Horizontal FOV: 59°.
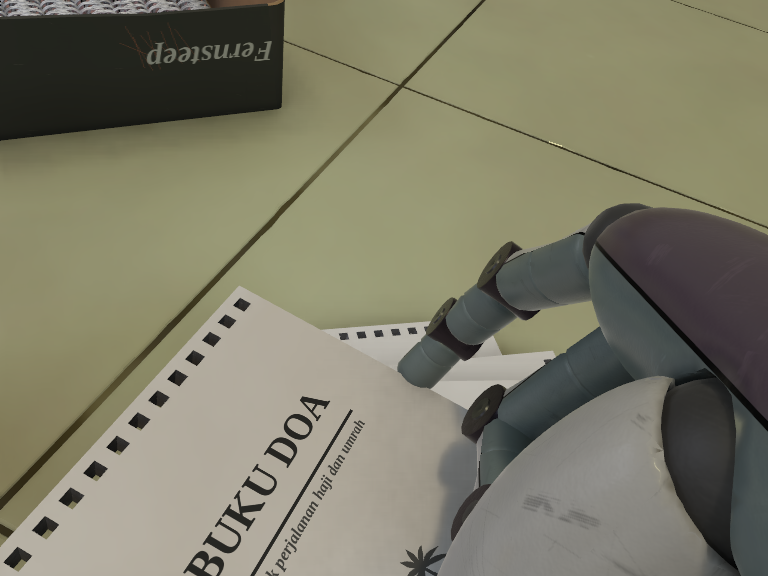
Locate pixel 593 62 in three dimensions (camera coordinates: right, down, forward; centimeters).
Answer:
(19.0, -20.4, 61.9)

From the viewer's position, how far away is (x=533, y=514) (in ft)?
0.274

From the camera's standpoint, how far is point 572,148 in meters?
0.506

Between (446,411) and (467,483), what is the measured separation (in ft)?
0.078

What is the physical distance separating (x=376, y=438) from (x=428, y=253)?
0.207 metres

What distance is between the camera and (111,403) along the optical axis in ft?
0.953

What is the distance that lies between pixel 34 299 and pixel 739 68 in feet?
2.160

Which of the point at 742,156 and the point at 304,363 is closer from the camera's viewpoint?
the point at 304,363

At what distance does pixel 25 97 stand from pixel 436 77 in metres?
0.298

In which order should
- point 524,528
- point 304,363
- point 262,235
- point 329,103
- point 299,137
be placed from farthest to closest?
point 329,103, point 299,137, point 262,235, point 304,363, point 524,528

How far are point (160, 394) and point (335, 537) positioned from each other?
2.48 inches

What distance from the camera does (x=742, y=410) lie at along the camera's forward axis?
0.073 metres

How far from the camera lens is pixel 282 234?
38.4cm

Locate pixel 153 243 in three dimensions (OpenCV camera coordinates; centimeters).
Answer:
(-12.2, -2.3, 36.1)

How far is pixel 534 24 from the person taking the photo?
656 mm

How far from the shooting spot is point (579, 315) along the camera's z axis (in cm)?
38.1

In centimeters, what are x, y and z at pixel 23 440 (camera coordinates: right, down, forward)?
(-14.3, 6.1, 27.2)

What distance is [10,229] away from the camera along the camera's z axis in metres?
0.350

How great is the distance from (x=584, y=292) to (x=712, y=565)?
0.242ft

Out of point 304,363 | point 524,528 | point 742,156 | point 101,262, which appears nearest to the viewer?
point 524,528

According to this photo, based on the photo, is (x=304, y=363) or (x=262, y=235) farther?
(x=262, y=235)

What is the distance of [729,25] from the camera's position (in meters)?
0.751

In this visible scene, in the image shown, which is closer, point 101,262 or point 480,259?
point 101,262
